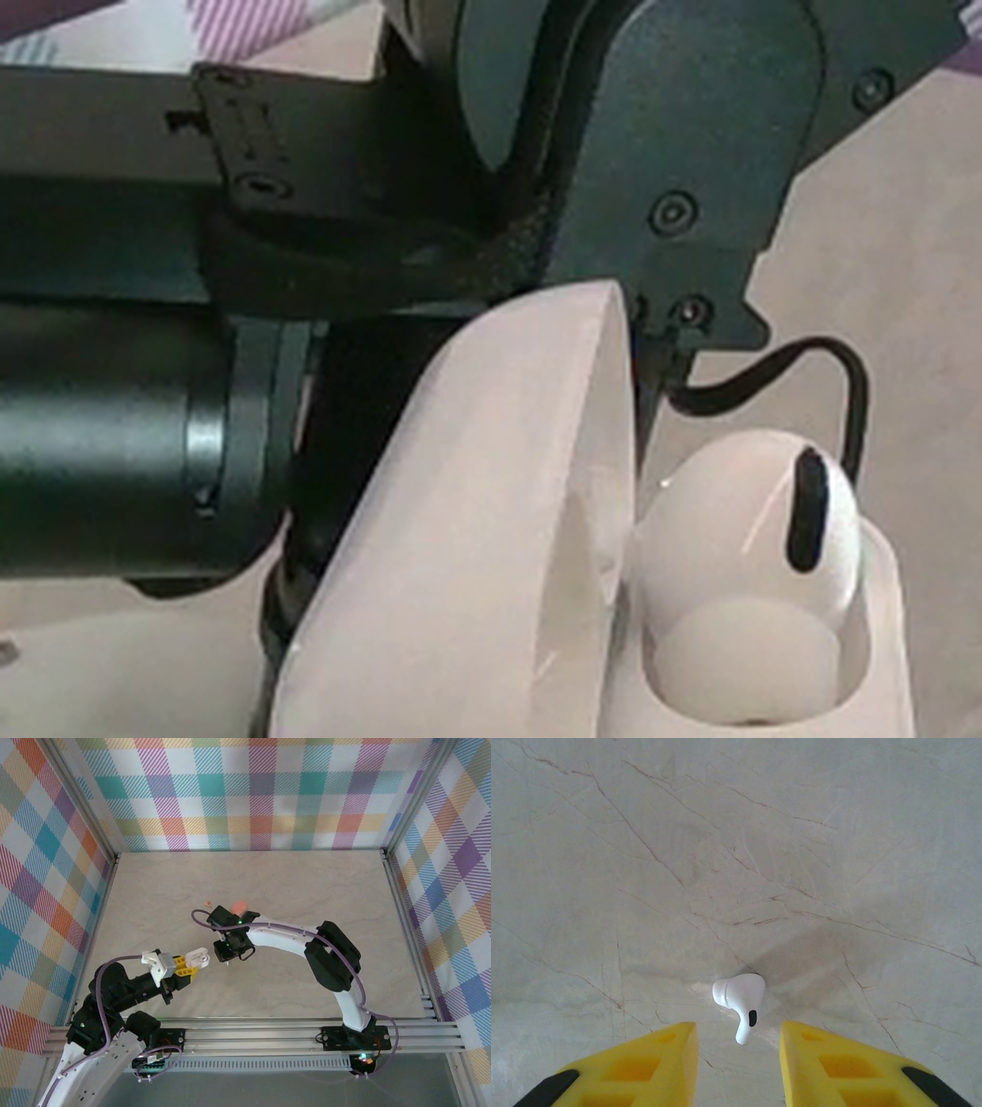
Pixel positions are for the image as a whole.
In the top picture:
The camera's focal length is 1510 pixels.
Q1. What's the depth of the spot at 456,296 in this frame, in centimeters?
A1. Looks like 20.7 centimeters.

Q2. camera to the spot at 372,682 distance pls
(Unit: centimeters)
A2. Roughly 6.6 centimeters from the viewpoint.

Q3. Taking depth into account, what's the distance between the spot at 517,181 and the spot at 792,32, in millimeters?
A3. That's roughly 40 millimeters.

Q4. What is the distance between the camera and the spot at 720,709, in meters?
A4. It's 0.093 meters away.

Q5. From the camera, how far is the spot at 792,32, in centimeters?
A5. That's 18.3 centimeters.

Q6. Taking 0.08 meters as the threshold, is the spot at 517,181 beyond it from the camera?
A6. yes

